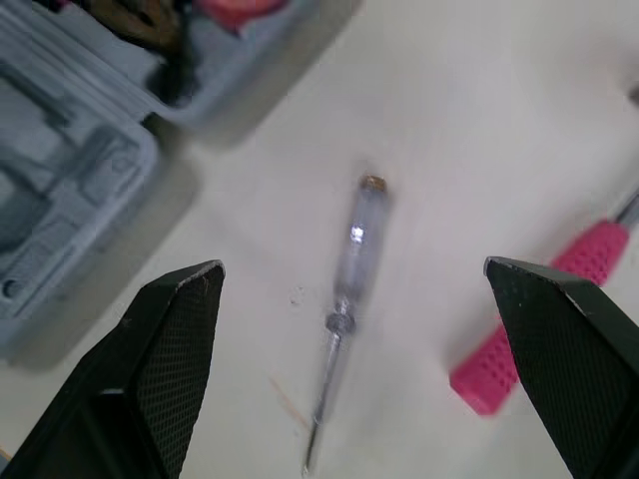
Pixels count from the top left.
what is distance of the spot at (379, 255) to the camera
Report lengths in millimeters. 181 mm
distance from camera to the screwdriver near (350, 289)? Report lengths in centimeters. 17.9 cm
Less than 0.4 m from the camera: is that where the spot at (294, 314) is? yes
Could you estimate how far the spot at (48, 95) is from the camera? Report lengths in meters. 0.176 m
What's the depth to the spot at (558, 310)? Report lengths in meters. 0.073 m
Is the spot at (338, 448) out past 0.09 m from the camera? yes
